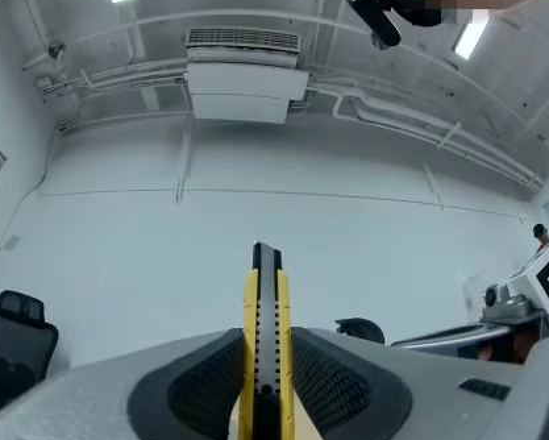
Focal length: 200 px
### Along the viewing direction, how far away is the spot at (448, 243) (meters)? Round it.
1.59 m

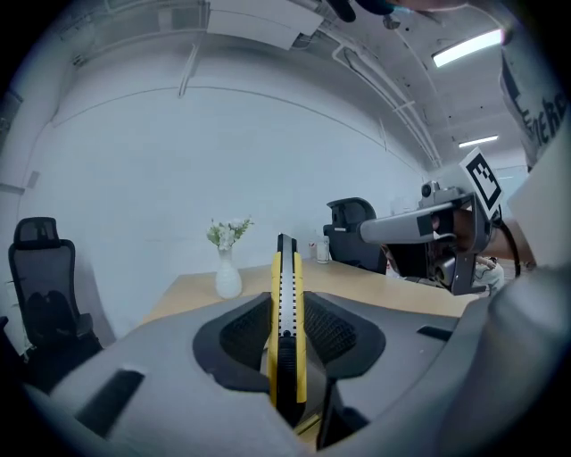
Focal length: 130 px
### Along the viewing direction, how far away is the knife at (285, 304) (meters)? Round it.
0.10 m

